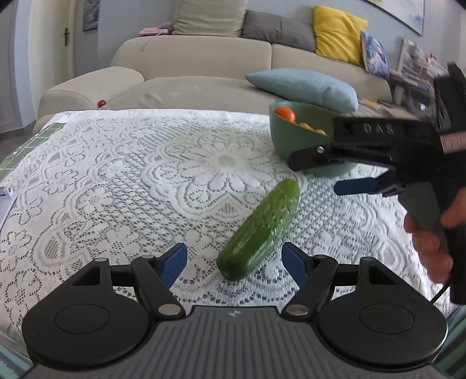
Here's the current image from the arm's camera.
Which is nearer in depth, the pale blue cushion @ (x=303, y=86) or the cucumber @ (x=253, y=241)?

The cucumber, it seems.

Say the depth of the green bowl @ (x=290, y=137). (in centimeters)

Somewhere near 31 cm.

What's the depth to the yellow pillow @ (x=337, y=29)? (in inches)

Around 40 in.

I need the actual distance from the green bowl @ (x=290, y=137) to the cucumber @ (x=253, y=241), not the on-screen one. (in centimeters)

19 cm

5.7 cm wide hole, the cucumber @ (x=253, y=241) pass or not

Yes.

